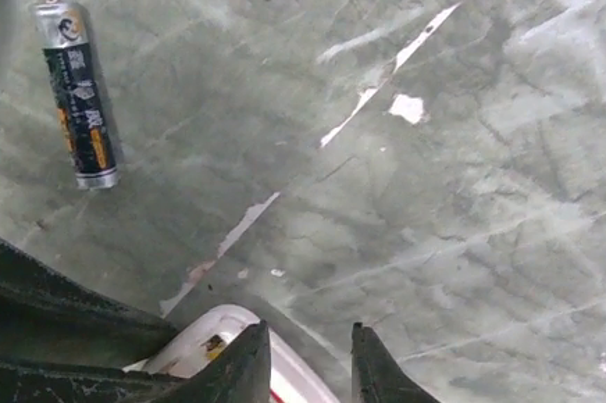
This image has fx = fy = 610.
Prompt: How much length does the dark label have? In centimeters, please. Reply in plain English.
Response: I'd say 2.8 centimeters.

